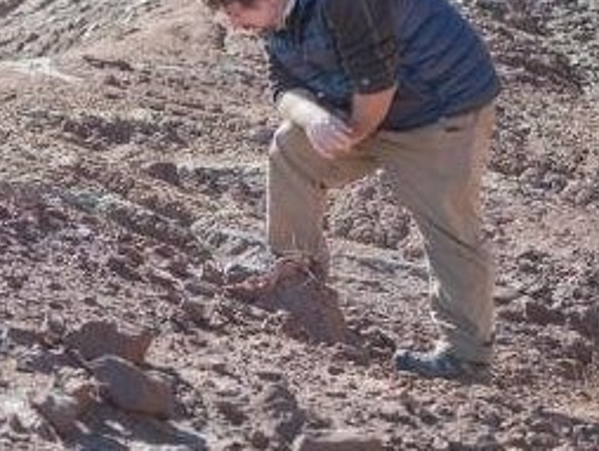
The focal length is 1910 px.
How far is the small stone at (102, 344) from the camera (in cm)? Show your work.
Endpoints: (62, 336), (151, 343)
True size ≈ 21.7 cm
Size in the image = √((151 - 62)² + (343 - 336)²) = 89 px
Depth = focal length × true size / size in the image = 1910 × 21.7 / 89 = 465.7 cm
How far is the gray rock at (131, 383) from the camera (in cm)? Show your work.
Endpoints: (88, 368), (175, 401)
True size ≈ 21.4 cm
Size in the image = √((175 - 88)² + (401 - 368)²) = 93 px
Depth = focal length × true size / size in the image = 1910 × 21.4 / 93 = 439.5 cm
